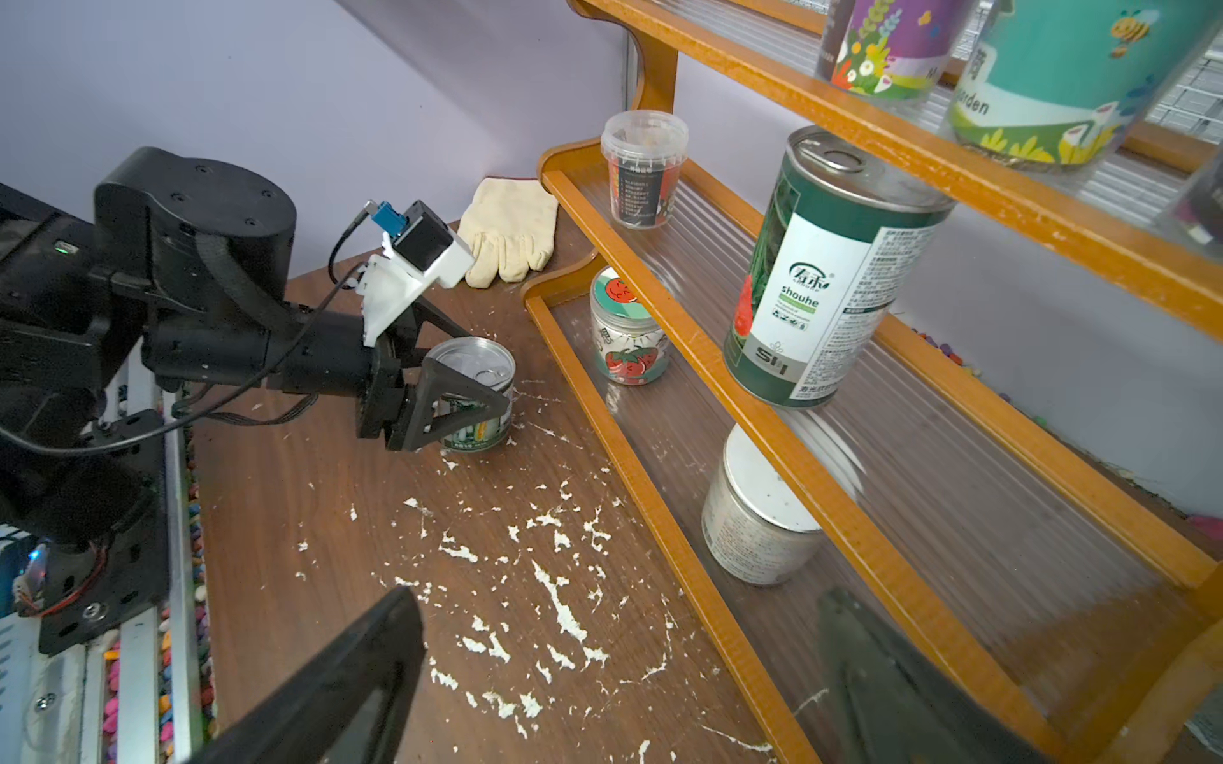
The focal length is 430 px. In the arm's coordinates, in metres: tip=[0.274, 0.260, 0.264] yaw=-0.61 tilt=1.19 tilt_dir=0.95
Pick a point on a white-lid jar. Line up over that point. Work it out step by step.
White-lid jar: at (762, 523)
Spot straight below the gripper: (607, 726)
Error right in the image ≈ 0.092 m
Error up in the image ≈ 0.085 m
Image right, in the arm's axes = (cos(yaw), sin(yaw)) = (cos(-0.61), sin(-0.61)) = (0.820, -0.573)
Image up, in the arm's axes = (-sin(yaw), cos(yaw)) = (0.573, 0.820)
Move = error right · image right + error up · image up = 0.092 · (0.820, -0.573) + 0.085 · (0.573, 0.820) = (0.124, 0.017) m
New position = tip + move = (0.274, 0.260) + (0.124, 0.017) = (0.398, 0.277) m
Length of the move = √(0.124² + 0.017²) = 0.125 m
Lined up before moving (within 0.02 m)? 0.125 ≥ 0.02, so no
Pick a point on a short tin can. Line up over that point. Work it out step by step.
Short tin can: at (478, 360)
Spot straight below the gripper: (607, 726)
Error right in the image ≈ -0.118 m
Error up in the image ≈ 0.228 m
Image right, in the arm's axes = (cos(yaw), sin(yaw)) = (cos(-0.61), sin(-0.61)) = (0.820, -0.573)
Image up, in the arm's axes = (-sin(yaw), cos(yaw)) = (0.573, 0.820)
Move = error right · image right + error up · image up = -0.118 · (0.820, -0.573) + 0.228 · (0.573, 0.820) = (0.034, 0.255) m
New position = tip + move = (0.274, 0.260) + (0.034, 0.255) = (0.308, 0.515) m
Length of the move = √(0.034² + 0.255²) = 0.257 m
Lined up before moving (within 0.02 m)? 0.257 ≥ 0.02, so no
